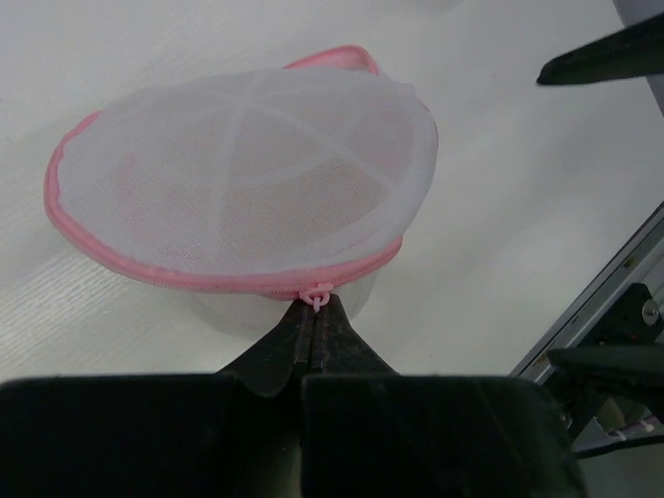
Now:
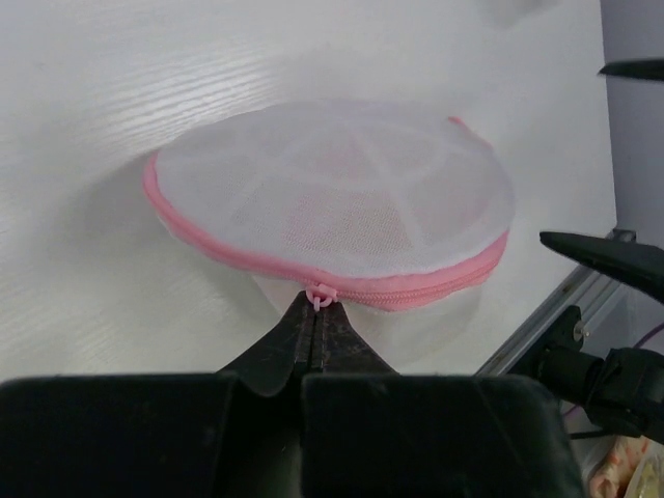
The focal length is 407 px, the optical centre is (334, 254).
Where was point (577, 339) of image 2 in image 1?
[650, 323]
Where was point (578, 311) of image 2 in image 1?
[645, 290]
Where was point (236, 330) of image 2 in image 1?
hidden
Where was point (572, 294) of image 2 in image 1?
[634, 269]
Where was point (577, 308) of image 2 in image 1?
[643, 286]
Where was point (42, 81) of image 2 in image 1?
out of view
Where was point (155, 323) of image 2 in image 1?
hidden
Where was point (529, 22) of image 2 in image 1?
out of view
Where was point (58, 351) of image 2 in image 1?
hidden
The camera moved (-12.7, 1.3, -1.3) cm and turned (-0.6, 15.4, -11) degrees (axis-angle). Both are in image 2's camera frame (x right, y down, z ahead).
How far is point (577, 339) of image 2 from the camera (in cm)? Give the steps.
Match in image 1: (650, 323)
Lens distortion: small
With the camera's turn undone = (650, 323) rotated by (0.6, -15.4, 11) degrees = (487, 350)
Disparity in x = 487 - 577 = -90 px
Pixels from centre = 487 - 334 = 153 px
Depth = (focal length · move right - pixels from centre · move ahead) / disparity = (407 · (-12.7) - 153 · (-1.3)) / (-90) = (-5168.9 - (-198.9)) / (-90) = -4970 / (-90) = 55.2 cm
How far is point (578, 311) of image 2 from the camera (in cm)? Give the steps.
Match in image 1: (645, 290)
Lens distortion: small
With the camera's turn undone = (645, 290) rotated by (0.6, -15.4, 11) degrees = (489, 322)
Disparity in x = 489 - 578 = -89 px
Pixels from centre = 489 - 334 = 155 px
Depth = (focal length · move right - pixels from centre · move ahead) / disparity = (407 · (-12.7) - 155 · (-1.3)) / (-89) = (-5168.9 - (-201.5)) / (-89) = -4967.4 / (-89) = 55.8 cm
